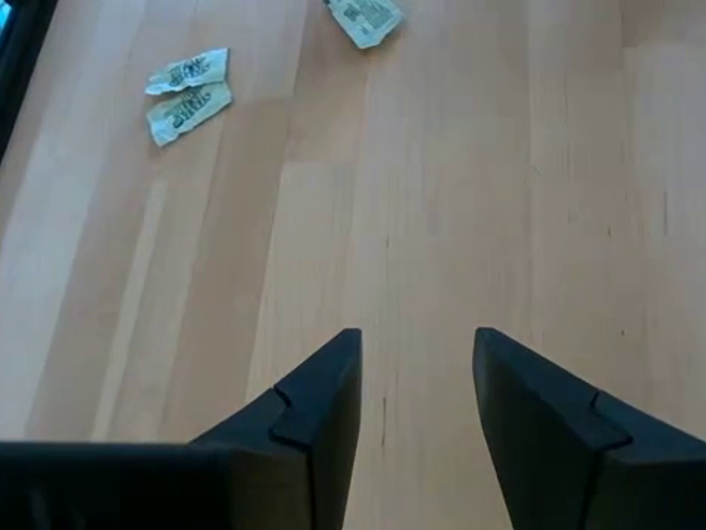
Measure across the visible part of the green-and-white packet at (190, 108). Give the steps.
Actual size ≈ 6.2 cm
Edges: (151, 130), (229, 88)
Apparent size = √((229 - 151)² + (130 - 88)²) = 89 px
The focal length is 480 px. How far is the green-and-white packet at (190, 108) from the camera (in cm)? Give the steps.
Depth = focal length · actual size / apparent size = 480 · 6.2 / 89 = 33.4 cm
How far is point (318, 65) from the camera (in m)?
0.305
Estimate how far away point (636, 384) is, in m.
0.199
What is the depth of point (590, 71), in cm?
25.1
